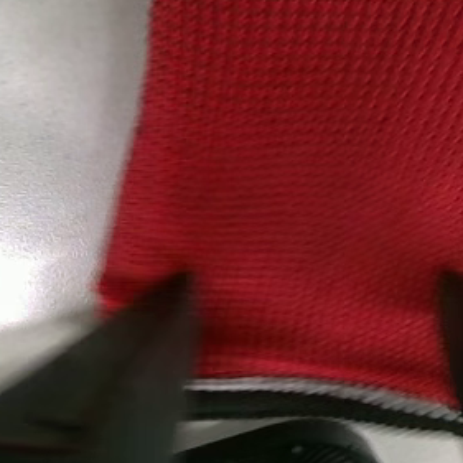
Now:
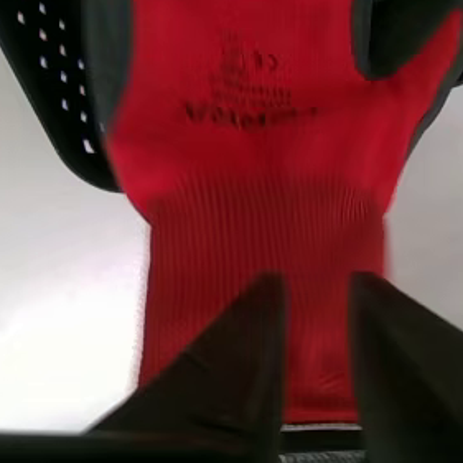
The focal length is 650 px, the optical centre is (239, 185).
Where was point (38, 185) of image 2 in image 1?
out of view
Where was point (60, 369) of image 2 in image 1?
out of view
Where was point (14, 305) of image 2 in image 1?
out of view
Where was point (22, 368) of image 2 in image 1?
out of view
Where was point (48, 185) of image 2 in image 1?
out of view
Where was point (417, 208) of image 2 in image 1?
out of view
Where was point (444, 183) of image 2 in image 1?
out of view
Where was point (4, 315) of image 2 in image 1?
out of view
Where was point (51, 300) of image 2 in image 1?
out of view
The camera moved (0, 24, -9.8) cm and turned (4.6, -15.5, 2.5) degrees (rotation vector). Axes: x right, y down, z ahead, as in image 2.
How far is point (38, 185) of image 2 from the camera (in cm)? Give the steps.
Same point in image 1: out of view, so can't triangulate
Depth: about 31.4 cm
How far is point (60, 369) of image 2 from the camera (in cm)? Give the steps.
Same point in image 1: out of view, so can't triangulate
Depth: about 36.7 cm
